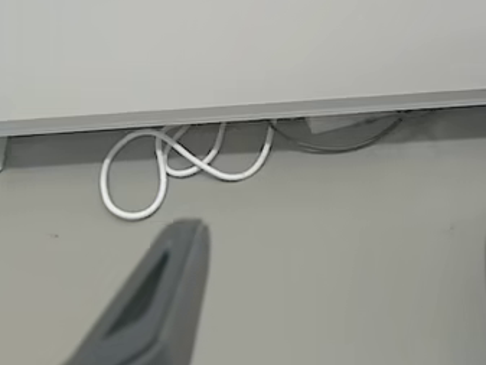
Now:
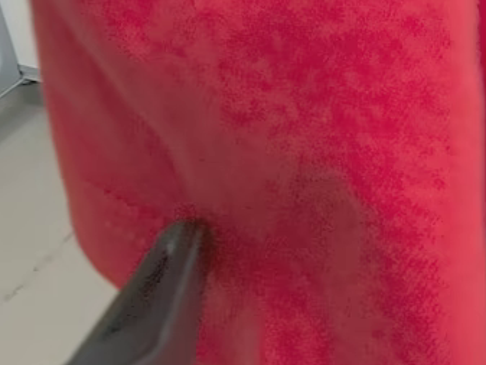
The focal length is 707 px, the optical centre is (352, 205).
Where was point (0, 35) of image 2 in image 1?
out of view
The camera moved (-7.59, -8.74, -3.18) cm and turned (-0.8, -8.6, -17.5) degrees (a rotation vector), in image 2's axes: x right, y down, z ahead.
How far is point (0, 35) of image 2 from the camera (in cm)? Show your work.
In image 1: out of view, so can't triangulate
Estimated depth ≈ 88.4 cm
